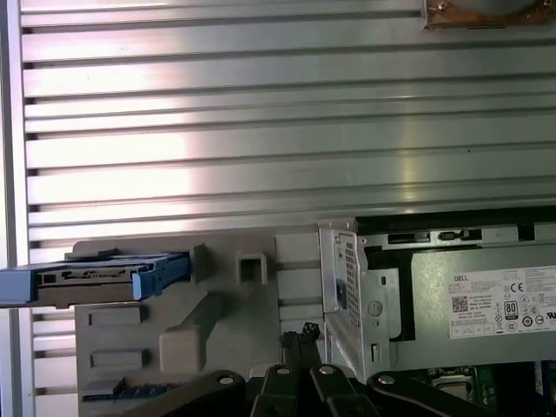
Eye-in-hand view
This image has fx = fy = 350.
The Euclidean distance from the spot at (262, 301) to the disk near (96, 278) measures 18.8cm.
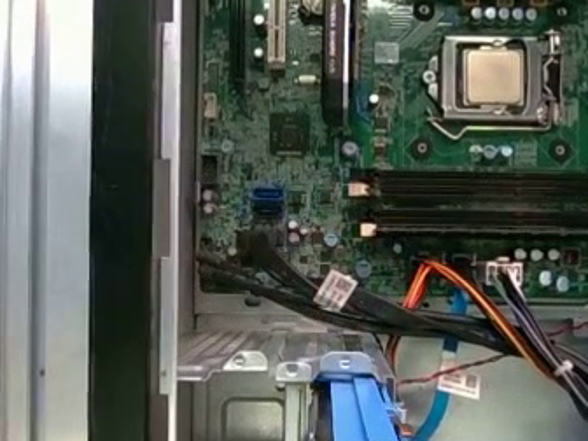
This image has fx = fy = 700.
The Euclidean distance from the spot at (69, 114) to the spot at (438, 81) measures 20.8cm.
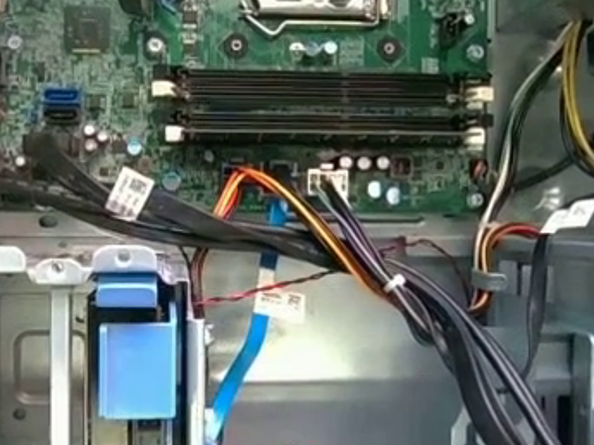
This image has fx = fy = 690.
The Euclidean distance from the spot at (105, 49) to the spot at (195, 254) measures 11.4cm.
